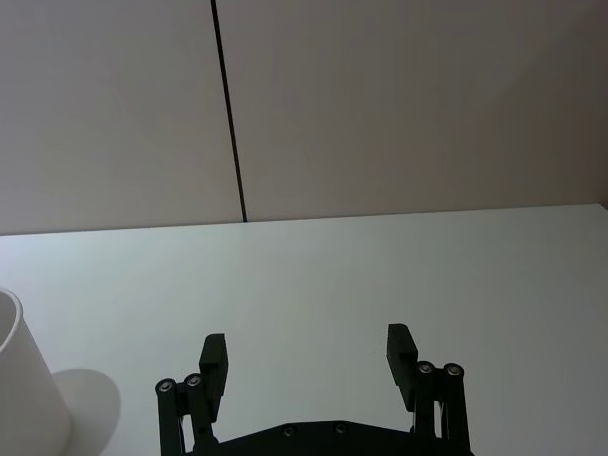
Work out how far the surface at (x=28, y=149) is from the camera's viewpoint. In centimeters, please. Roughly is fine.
42 centimeters

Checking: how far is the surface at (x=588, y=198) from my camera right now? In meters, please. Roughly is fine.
0.49 meters

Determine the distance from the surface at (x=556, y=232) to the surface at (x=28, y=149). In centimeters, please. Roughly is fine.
61 centimeters

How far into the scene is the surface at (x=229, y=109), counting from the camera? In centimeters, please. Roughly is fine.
40 centimeters

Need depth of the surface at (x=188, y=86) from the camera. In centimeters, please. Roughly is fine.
39 centimeters

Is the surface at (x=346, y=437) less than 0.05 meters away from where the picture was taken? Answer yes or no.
no

